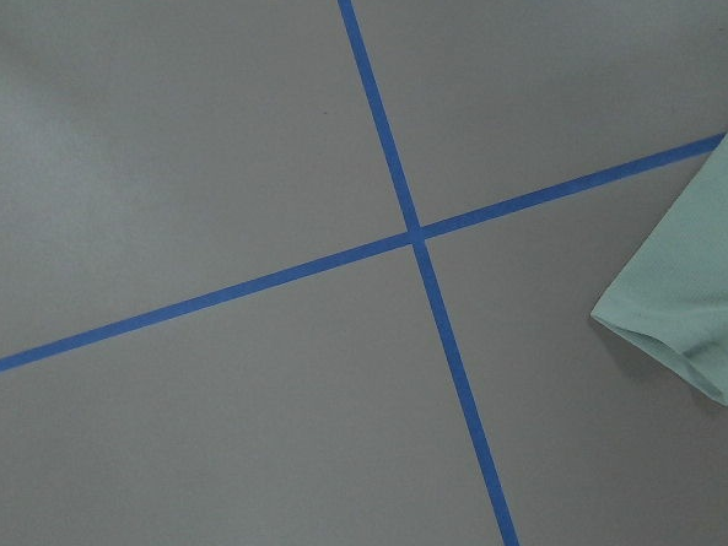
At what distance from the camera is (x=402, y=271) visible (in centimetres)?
42.9

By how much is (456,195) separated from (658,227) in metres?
0.147

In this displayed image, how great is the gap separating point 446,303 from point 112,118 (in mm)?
310

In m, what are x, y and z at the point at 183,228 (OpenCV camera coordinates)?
(-0.142, -0.035, 0.452)

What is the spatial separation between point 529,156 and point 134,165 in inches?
12.25

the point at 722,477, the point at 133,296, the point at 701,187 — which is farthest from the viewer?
the point at 133,296

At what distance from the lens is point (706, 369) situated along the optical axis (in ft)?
1.267

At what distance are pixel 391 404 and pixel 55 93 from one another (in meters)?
0.376

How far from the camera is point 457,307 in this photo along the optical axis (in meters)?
0.421

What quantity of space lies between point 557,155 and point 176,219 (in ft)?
0.977

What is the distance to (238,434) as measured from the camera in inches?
16.85

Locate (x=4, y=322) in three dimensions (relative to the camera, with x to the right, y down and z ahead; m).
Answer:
(-0.291, 0.040, 0.460)

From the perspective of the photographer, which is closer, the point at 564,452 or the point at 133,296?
the point at 564,452

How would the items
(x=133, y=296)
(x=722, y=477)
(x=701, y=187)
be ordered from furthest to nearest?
(x=133, y=296) > (x=701, y=187) > (x=722, y=477)

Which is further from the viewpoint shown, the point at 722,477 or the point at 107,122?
the point at 107,122

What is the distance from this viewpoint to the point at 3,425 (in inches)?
17.71

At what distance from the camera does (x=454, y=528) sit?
402 millimetres

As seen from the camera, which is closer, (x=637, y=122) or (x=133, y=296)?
(x=637, y=122)

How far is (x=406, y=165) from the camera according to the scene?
1.438 feet

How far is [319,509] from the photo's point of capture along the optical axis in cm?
41.5

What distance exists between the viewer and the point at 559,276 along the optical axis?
16.38 inches

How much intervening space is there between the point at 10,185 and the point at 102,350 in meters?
0.161

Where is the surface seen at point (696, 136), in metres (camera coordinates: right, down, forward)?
(0.243, -0.099, 0.416)
